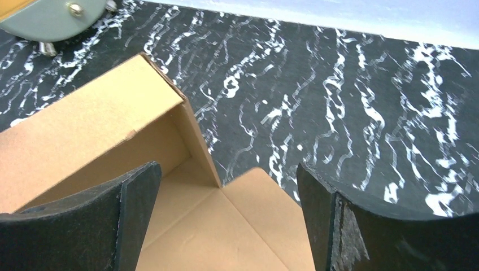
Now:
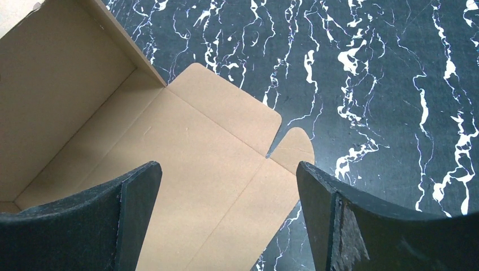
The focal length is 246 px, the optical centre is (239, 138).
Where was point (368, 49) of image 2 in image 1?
[464, 200]
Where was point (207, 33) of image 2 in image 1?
[275, 134]
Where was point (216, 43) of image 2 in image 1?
[284, 149]
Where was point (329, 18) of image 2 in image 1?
[415, 150]
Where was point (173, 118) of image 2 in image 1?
[221, 231]
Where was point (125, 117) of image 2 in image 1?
[166, 214]
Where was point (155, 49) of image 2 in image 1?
[215, 140]
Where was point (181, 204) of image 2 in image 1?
out of view
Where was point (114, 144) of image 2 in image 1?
[147, 247]
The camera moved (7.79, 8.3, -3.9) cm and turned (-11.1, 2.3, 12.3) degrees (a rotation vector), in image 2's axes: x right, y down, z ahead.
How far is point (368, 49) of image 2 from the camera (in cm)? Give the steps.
Same point in image 1: (464, 200)
Lens distortion: small
With the camera's turn undone = (464, 200) rotated by (11.1, -2.3, -12.3) degrees = (447, 105)
Disparity in x = 447 - 368 = 79 px
Pixels from centre = 447 - 239 = 208 px
Depth = (focal length × move right - pixels from centre × move ahead) / disparity = (246 × 7.79 - 208 × (-3.9)) / 79 = (1916.34 - (-811.2)) / 79 = 2727.54 / 79 = 34.5 cm
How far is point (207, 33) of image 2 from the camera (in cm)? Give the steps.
Same point in image 1: (275, 134)
Lens distortion: small
With the camera's turn undone = (275, 134) rotated by (11.1, -2.3, -12.3) degrees = (259, 79)
Disparity in x = 259 - 207 = 52 px
Pixels from centre = 259 - 239 = 20 px
Depth = (focal length × move right - pixels from centre × move ahead) / disparity = (246 × 7.79 - 20 × (-3.9)) / 52 = (1916.34 - (-78)) / 52 = 1994.34 / 52 = 38.4 cm
